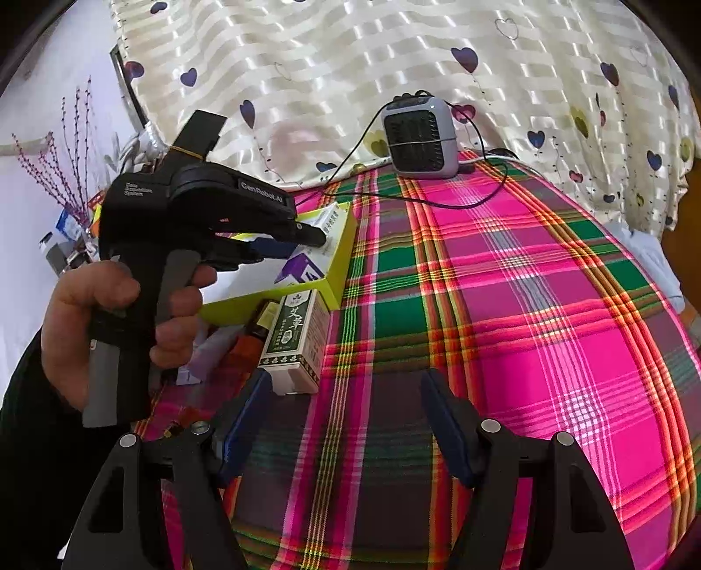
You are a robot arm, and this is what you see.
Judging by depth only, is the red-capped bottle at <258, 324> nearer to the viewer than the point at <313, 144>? yes
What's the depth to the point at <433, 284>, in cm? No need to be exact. 21 centimeters, roughly.
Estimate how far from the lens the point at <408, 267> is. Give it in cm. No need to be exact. 23 centimeters.
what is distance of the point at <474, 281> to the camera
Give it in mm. The depth is 193 millimeters.
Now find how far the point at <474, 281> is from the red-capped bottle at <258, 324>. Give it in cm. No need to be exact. Roughly 17 centimeters in a straight line.
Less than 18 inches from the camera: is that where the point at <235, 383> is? yes
